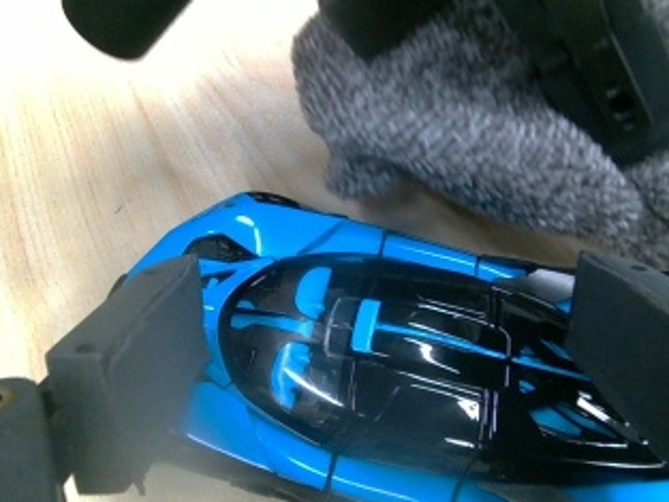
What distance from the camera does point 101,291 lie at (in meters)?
0.13

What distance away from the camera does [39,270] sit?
13.7 cm

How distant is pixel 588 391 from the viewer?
0.267 feet

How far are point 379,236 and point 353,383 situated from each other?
1.48 inches

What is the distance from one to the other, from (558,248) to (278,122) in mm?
105

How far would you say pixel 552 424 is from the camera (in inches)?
3.26

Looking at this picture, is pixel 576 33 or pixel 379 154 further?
pixel 379 154

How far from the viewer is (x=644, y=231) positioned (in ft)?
0.37

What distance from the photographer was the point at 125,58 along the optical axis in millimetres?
128

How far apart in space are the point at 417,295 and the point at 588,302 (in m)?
0.04

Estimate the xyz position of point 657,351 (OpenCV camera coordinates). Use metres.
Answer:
(0.047, 0.015, 0.066)

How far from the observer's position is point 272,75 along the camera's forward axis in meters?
0.18

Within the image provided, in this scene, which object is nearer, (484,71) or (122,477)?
(122,477)

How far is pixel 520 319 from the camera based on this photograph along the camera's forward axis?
0.09 m

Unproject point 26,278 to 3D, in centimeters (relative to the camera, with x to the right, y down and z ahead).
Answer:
(-8.9, 0.8, 13.5)

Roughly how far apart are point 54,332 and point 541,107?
0.14 metres

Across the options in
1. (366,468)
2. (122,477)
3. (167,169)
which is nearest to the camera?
(122,477)

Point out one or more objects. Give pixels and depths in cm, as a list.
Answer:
- cloth (490, 133): 10.6 cm
